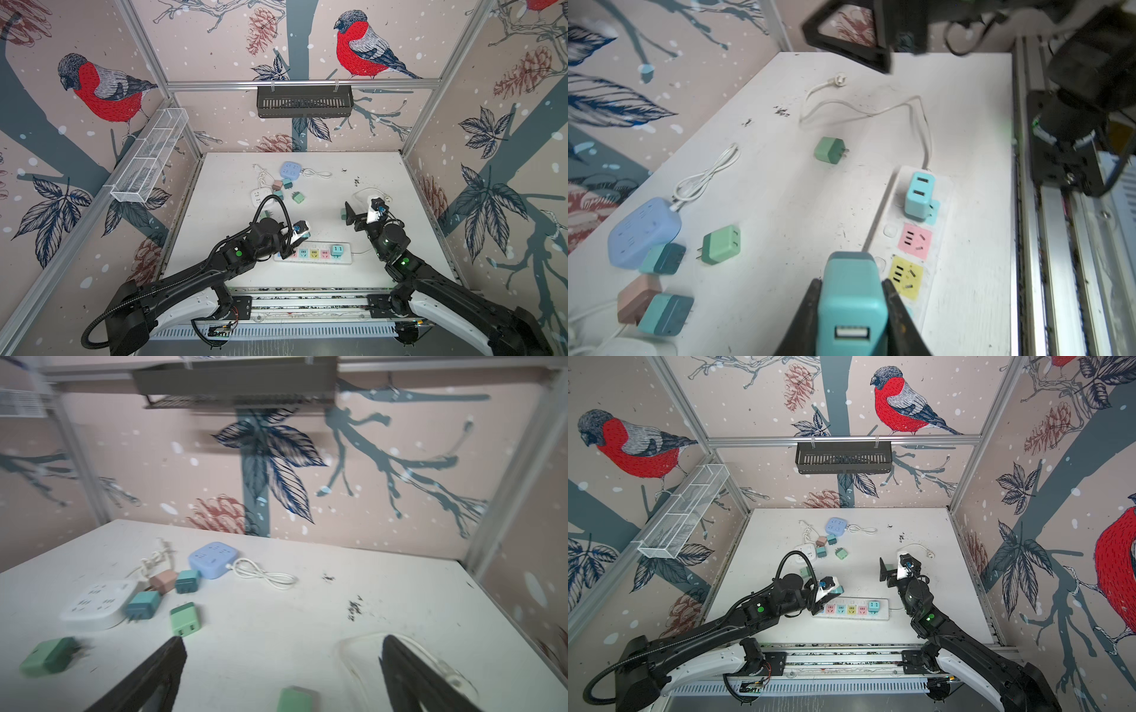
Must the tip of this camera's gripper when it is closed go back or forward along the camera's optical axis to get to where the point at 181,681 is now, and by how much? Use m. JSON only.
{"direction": "forward", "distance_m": 0.190}

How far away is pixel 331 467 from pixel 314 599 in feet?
1.072

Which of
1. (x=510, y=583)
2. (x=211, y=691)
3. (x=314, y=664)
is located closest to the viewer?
(x=211, y=691)

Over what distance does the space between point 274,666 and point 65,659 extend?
312mm

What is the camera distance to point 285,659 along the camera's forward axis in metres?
0.311

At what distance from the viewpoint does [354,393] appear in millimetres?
462

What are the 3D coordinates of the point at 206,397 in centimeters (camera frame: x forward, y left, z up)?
(38.8, 15.1, 24.3)

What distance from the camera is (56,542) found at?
0.634 m

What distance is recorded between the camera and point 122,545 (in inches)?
23.01

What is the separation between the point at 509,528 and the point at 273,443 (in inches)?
23.47

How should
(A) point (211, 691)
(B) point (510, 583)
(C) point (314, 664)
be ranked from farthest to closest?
(B) point (510, 583)
(C) point (314, 664)
(A) point (211, 691)

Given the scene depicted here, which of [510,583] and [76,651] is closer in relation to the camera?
[76,651]

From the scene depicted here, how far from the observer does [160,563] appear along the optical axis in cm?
51.5

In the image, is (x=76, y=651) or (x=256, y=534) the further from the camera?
(x=256, y=534)

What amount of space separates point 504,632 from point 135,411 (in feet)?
3.252

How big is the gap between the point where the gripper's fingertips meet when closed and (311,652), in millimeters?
267

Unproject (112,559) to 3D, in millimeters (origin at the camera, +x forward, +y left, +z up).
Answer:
(525, 450, -72)

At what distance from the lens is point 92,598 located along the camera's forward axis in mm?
373

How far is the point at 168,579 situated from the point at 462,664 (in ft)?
1.782

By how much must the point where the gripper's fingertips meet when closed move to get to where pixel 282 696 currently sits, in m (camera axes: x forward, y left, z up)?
(0.155, -0.001, -0.143)

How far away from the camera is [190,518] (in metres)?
0.700

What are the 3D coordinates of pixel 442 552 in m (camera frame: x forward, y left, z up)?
(0.562, -0.452, -0.057)

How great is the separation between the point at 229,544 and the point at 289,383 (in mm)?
410

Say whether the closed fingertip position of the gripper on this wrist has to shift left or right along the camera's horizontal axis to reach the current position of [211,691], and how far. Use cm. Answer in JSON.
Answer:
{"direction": "left", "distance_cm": 9.9}

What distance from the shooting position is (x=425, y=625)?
1.195 feet

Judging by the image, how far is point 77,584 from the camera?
44.5cm

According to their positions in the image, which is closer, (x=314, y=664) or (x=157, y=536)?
(x=314, y=664)
